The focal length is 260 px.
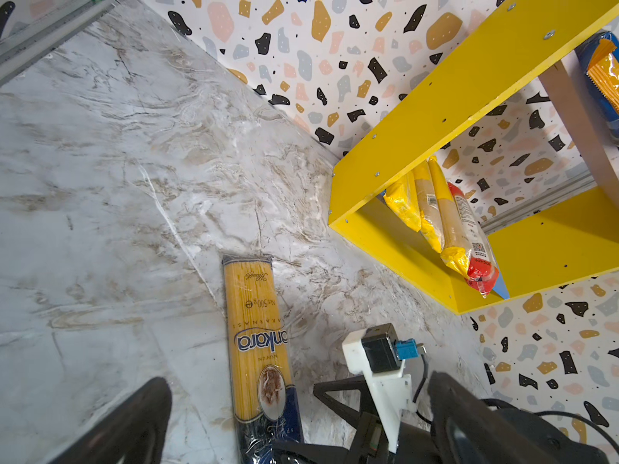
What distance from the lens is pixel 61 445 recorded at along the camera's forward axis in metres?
0.21

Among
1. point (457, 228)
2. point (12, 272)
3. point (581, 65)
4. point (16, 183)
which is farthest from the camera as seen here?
point (457, 228)

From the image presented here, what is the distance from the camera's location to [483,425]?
6.7cm

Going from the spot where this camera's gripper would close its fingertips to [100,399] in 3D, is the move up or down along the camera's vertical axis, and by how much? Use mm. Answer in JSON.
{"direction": "down", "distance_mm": 92}

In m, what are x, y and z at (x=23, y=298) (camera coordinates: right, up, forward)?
(-0.265, -0.058, 0.231)

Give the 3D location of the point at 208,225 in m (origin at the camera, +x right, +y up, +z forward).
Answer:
(-0.152, 0.008, 0.388)

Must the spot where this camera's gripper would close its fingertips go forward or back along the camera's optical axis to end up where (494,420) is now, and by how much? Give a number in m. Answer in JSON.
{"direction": "back", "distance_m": 0.023}

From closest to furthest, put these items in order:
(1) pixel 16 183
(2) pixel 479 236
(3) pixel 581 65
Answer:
(1) pixel 16 183
(3) pixel 581 65
(2) pixel 479 236

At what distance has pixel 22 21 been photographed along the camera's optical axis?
38.9 centimetres

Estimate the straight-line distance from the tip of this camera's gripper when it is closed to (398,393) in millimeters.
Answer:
176

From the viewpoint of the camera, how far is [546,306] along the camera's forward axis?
0.76 meters

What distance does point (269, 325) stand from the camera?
34.2 cm

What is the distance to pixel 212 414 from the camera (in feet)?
0.93

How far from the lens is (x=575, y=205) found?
663mm

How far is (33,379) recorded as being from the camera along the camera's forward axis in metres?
0.21

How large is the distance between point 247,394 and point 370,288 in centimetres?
34.8

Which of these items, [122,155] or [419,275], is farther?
[419,275]

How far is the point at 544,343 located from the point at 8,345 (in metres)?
1.06

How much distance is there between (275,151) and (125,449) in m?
0.55

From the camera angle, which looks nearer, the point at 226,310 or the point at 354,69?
the point at 226,310

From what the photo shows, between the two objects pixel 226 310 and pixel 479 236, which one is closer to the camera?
pixel 226 310

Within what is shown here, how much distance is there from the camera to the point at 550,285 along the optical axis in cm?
63.0

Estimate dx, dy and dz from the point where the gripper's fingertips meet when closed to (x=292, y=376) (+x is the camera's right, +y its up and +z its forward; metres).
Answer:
(-0.019, -0.124, 0.247)

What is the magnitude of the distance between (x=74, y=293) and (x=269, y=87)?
0.57 metres

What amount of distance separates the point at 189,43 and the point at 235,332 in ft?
1.83

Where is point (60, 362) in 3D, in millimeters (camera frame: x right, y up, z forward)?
(-228, -112, 228)

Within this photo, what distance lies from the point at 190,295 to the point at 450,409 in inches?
12.48
